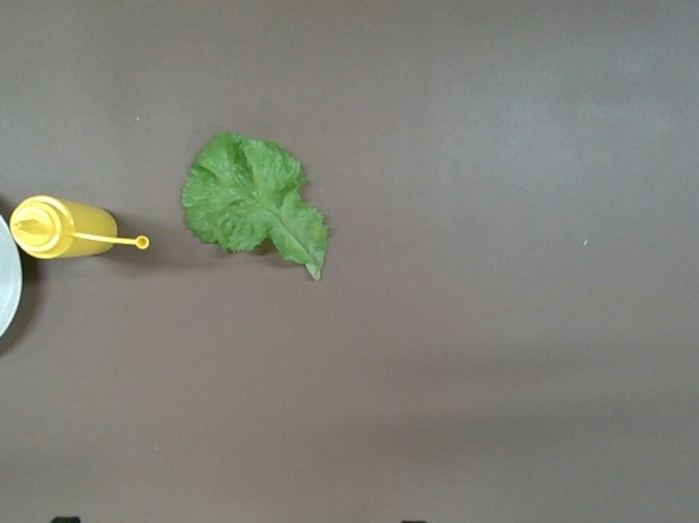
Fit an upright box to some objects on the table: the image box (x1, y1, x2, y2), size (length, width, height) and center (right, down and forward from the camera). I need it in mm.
yellow squeeze bottle: [10, 195, 149, 259], [77, 46, 157], [-220, -31, 460] mm
green lettuce leaf: [182, 133, 328, 279], [152, 109, 24], [-88, -59, 548] mm

